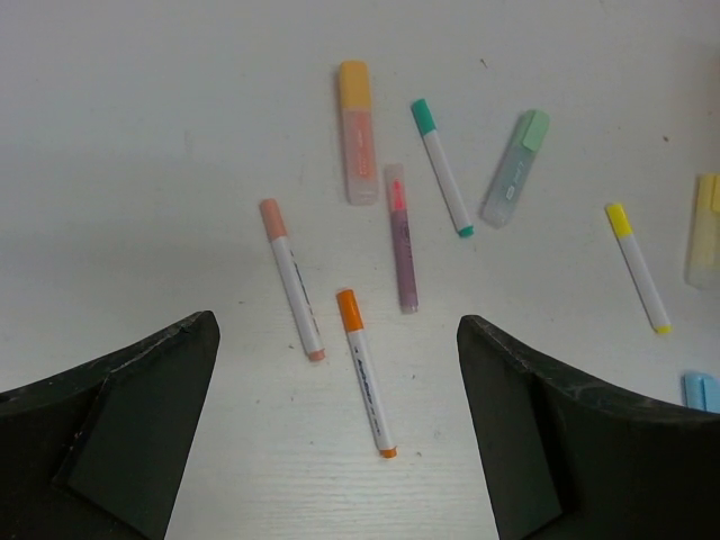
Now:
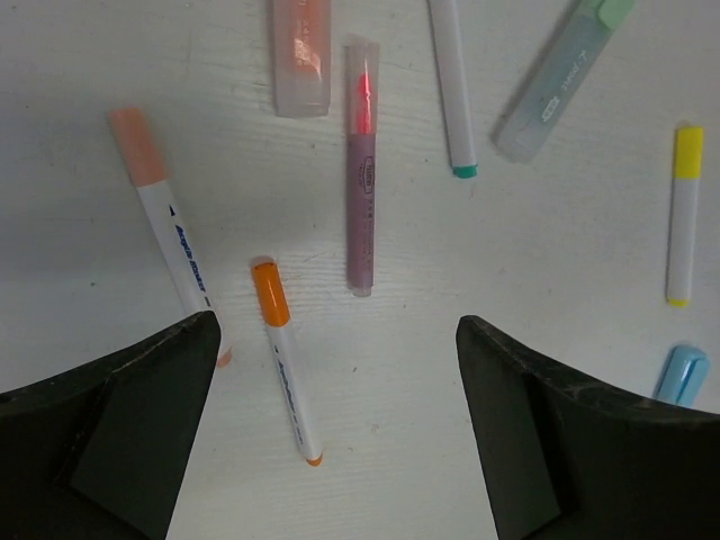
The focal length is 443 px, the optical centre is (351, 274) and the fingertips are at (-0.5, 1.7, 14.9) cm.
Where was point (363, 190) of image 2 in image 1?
[403, 240]
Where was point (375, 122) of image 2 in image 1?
[405, 204]
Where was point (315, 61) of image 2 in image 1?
[369, 173]
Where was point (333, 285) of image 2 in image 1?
[391, 308]
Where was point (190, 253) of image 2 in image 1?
[301, 280]
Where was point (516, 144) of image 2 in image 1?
[495, 213]
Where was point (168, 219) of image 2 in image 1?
[289, 258]
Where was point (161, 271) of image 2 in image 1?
[282, 295]
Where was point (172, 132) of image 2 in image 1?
[292, 213]
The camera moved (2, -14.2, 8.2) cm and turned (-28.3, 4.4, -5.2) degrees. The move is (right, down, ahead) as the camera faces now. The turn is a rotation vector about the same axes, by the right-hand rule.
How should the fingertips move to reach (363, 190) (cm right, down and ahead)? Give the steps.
Same point in image 1: (403, 240)
Lens distortion: small
Without the rotation = (403, 240) rotated by (28.3, -4.4, 5.2) degrees = (389, -4)
Shift in y = -4 - 190 = -194 px
Pixels from centre = -4 - 274 = -278 px
Depth = (focal length * move down - pixels from centre * move ahead) / shift = (443 * (-14.2) - (-278) * 8.2) / (-194) = (-6290.6 - (-2279.6)) / (-194) = -4011 / (-194) = 20.7 cm
Right of the camera = (x - centre x) * depth / focal length = (363 - 351) * 20.7 / 443 = 0.6 cm
Down from the camera = (y - centre y) * depth / focal length = (190 - 274) * 20.7 / 443 = -3.9 cm
Offset = (right, down, depth) - fingertips = (0.6, -3.9, 20.7) - (-0.5, 1.7, 14.9) = (1.1, -5.6, 5.8) cm
Would closing now pinch that exact spot? no
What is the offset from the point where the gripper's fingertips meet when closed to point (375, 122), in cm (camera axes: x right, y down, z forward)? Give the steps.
Same point in image 1: (405, 204)
Lens distortion: small
Without the rotation = (405, 204) rotated by (28.3, -4.4, 5.2) degrees = (398, -56)
Shift in y = -56 - 122 = -178 px
Pixels from centre = -56 - 274 = -330 px
Depth = (focal length * move down - pixels from centre * move ahead) / shift = (443 * (-14.2) - (-330) * 8.2) / (-178) = (-6290.6 - (-2706)) / (-178) = -3584.6 / (-178) = 20.1 cm
Right of the camera = (x - centre x) * depth / focal length = (375 - 351) * 20.1 / 443 = 1.1 cm
Down from the camera = (y - centre y) * depth / focal length = (122 - 274) * 20.1 / 443 = -6.9 cm
Offset = (right, down, depth) - fingertips = (1.1, -6.9, 20.1) - (-0.5, 1.7, 14.9) = (1.6, -8.6, 5.2) cm
Would closing now pinch that exact spot? no
